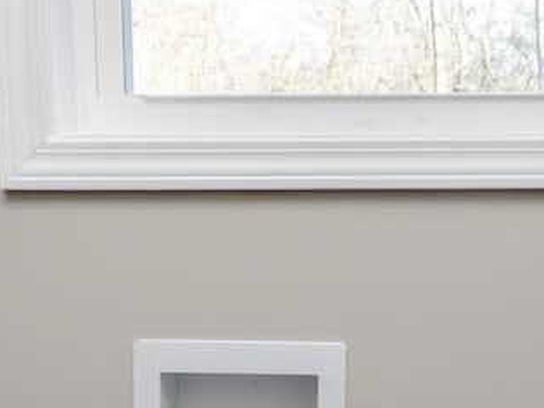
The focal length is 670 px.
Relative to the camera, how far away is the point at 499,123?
2.61ft

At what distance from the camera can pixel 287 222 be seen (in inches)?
29.2

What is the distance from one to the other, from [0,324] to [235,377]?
28cm

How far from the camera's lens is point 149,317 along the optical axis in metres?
0.76

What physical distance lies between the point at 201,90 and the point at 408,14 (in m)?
0.26

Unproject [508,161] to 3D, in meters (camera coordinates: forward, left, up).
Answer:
(0.71, -0.25, 0.04)

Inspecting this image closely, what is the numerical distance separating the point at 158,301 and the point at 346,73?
35 centimetres

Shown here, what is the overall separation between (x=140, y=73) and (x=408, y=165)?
0.35 metres

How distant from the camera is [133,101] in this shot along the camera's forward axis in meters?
0.83

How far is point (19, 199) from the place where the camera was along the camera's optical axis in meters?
0.76

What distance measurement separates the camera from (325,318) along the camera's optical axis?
0.74 metres

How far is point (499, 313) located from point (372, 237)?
17 centimetres

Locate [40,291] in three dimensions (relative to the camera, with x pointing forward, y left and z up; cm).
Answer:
(76, 26, -10)

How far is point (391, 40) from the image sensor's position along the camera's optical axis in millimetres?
813

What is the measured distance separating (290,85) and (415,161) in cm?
19

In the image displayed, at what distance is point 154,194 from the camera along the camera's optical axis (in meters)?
0.75

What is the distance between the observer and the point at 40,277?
0.76 meters

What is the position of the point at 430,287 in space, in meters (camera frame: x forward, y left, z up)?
(0.73, -0.18, -0.09)
